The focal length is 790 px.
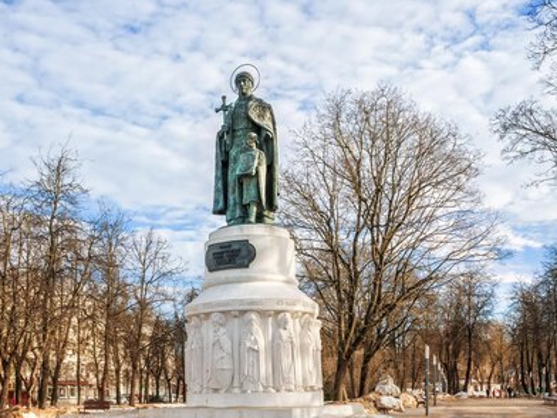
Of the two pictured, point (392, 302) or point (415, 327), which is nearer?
point (392, 302)

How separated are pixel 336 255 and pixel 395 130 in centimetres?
517

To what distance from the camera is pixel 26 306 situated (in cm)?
2993

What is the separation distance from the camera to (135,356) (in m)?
39.4

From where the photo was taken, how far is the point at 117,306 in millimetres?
38617

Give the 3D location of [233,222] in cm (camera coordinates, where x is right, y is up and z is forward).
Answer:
(-100, -30, 1758)

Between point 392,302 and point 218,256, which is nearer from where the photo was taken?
point 218,256

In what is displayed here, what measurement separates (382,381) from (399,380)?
44.8 ft

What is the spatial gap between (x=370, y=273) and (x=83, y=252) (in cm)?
1190

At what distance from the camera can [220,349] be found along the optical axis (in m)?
15.2

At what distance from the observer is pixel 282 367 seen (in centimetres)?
1515

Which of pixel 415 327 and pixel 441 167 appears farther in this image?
pixel 415 327

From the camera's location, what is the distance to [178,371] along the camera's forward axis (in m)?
55.5

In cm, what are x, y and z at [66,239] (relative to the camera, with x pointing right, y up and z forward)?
(-824, -118, 3041)

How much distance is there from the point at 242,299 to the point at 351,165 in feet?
52.2

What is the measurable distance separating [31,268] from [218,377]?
57.3ft

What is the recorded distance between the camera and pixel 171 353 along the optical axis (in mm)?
56040

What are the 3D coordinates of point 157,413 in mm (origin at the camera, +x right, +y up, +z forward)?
(-2345, -3940, 15118)

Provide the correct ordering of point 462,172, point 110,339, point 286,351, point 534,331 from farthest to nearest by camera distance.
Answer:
point 534,331, point 110,339, point 462,172, point 286,351

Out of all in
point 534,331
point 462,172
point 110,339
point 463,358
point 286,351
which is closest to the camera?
point 286,351

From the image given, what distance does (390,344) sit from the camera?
1462 inches

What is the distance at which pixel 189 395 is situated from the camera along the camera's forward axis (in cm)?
1578

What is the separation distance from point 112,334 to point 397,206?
49.5 feet
